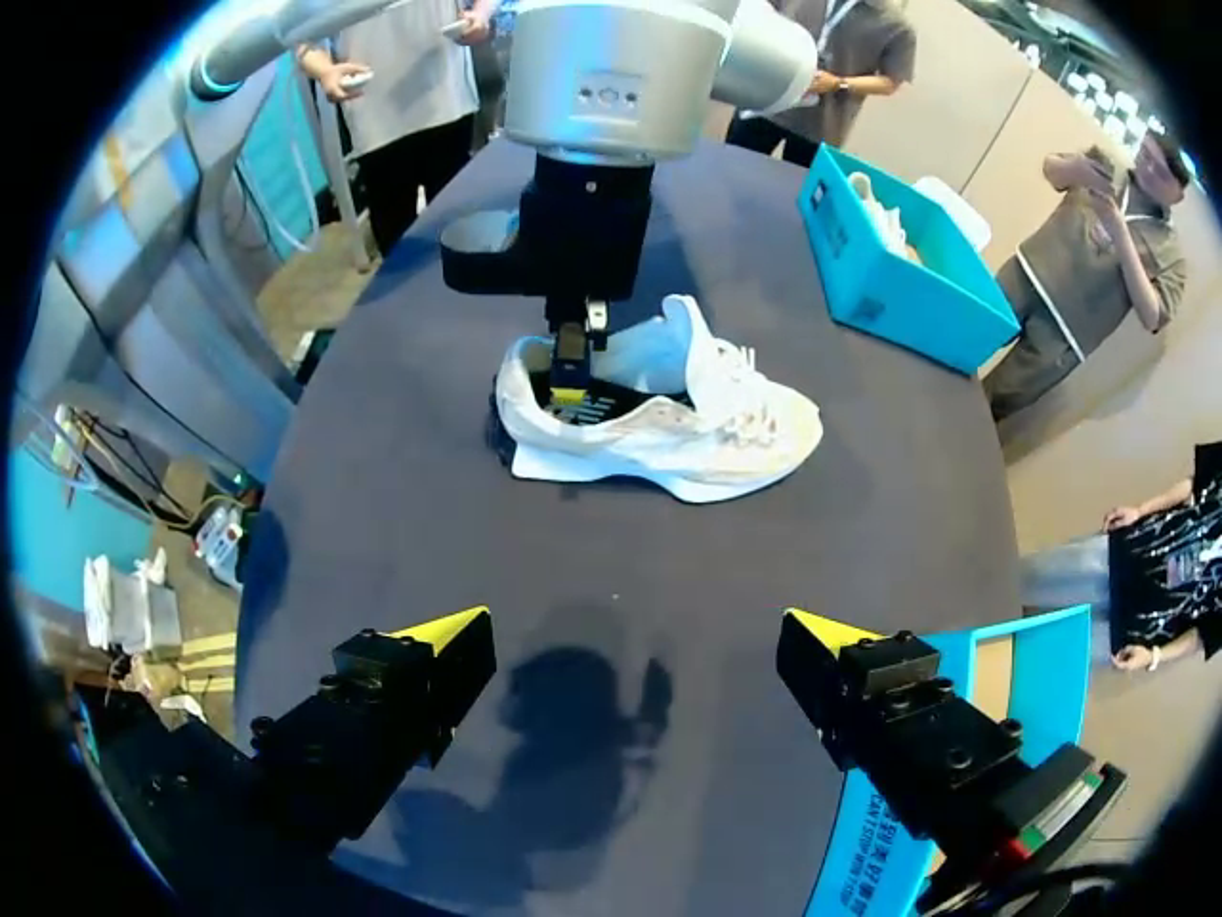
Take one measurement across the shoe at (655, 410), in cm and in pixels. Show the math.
Real span ≈ 15.1 cm
Endpoints: (632, 327), (681, 500)
Apparent span = √((681 − 632)² + (500 − 327)²) = 180 px
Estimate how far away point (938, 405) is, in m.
0.45
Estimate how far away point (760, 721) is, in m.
0.29
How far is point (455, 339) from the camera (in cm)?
39.6
